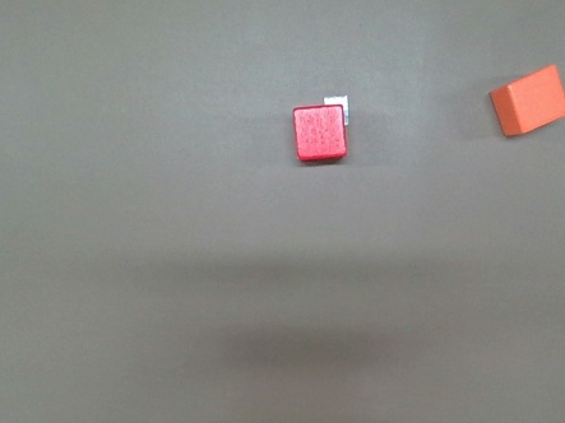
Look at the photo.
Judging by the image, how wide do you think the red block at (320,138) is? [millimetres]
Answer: 48 millimetres
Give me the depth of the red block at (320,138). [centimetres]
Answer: 48.2 centimetres
